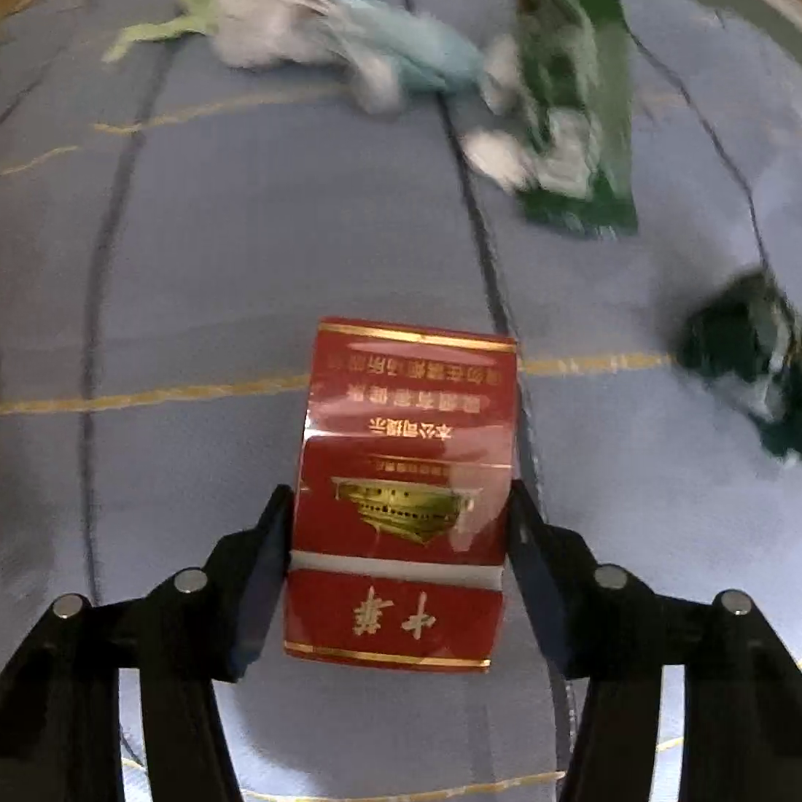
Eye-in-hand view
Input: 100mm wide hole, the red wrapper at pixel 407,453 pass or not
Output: Yes.
